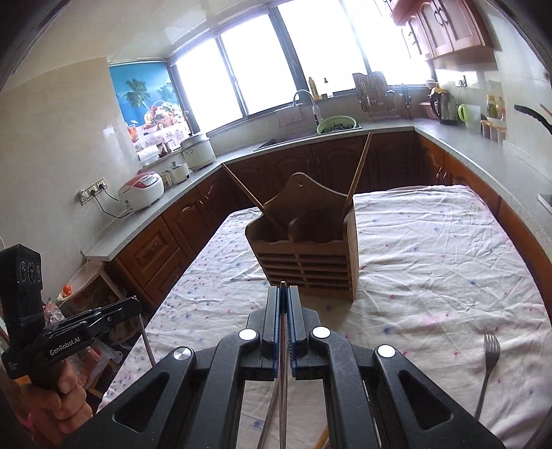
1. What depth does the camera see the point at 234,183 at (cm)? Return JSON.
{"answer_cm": 167.3}
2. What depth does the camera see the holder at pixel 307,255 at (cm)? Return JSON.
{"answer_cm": 28.7}
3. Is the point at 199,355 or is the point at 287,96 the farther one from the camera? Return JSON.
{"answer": "point at 287,96"}
